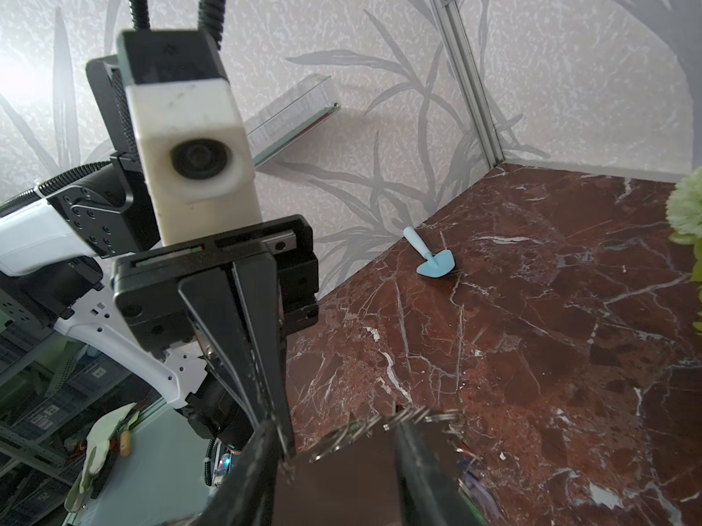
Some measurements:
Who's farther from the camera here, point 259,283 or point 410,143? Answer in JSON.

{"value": "point 410,143"}

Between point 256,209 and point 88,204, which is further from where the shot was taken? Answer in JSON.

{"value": "point 88,204"}

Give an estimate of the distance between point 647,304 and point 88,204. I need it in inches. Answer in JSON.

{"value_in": 21.6}

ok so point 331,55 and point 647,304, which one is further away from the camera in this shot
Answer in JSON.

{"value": "point 331,55"}

